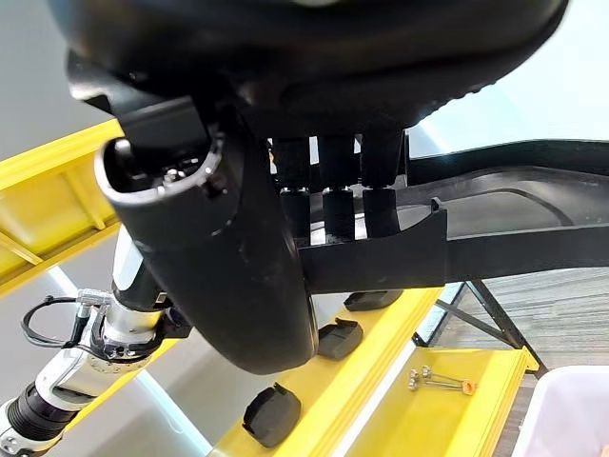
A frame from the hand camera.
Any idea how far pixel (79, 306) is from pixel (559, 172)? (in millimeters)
401 millimeters or so.
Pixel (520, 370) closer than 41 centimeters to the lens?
No.
